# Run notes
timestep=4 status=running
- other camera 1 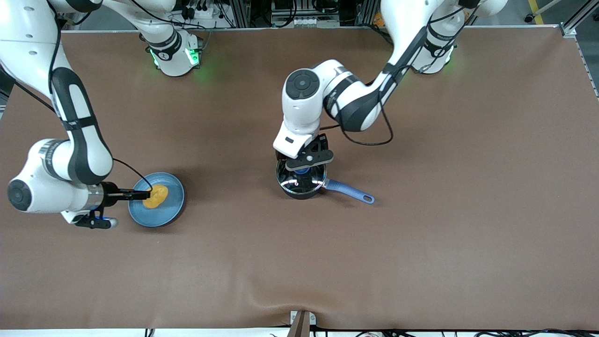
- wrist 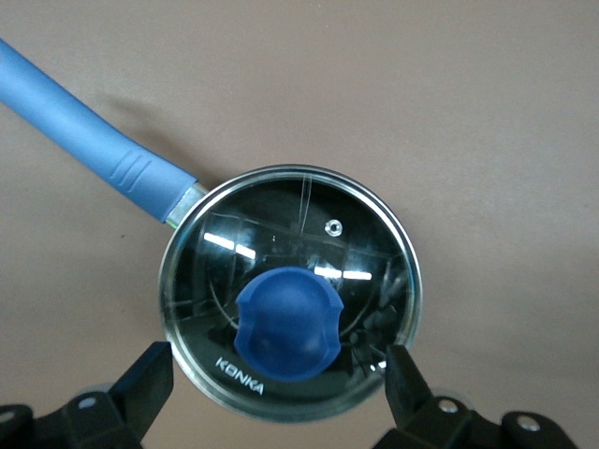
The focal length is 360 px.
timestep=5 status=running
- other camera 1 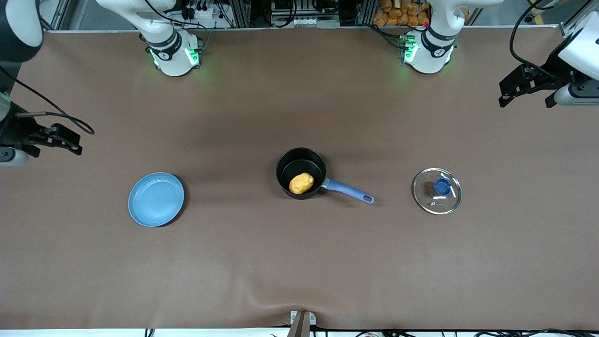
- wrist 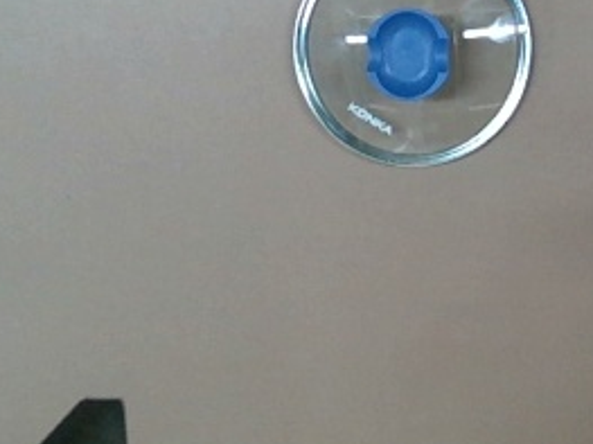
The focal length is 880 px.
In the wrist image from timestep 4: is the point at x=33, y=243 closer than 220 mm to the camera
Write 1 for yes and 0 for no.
0

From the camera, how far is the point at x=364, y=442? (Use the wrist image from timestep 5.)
The depth is 709 mm.

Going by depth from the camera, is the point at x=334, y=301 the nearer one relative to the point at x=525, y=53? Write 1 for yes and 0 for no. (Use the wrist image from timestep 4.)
1

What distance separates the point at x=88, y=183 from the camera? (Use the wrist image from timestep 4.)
312 mm or so.

